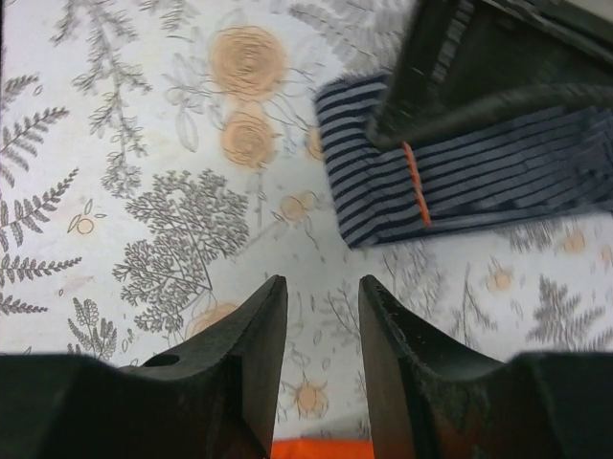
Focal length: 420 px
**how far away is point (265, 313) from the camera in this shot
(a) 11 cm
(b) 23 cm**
(a) 11 cm

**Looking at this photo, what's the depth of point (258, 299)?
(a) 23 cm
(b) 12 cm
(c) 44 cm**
(b) 12 cm

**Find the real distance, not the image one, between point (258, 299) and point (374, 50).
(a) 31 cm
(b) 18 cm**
(b) 18 cm

